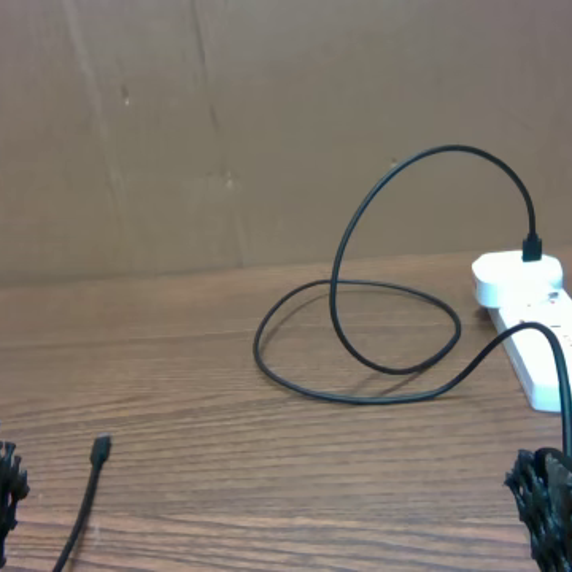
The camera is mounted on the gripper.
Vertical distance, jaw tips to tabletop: 18 centimetres
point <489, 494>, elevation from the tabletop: 0 centimetres
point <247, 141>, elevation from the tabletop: 16 centimetres
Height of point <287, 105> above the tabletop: 19 centimetres
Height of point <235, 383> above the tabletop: 0 centimetres
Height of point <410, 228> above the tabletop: 3 centimetres
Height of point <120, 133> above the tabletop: 18 centimetres
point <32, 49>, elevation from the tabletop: 29 centimetres
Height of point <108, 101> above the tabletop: 22 centimetres
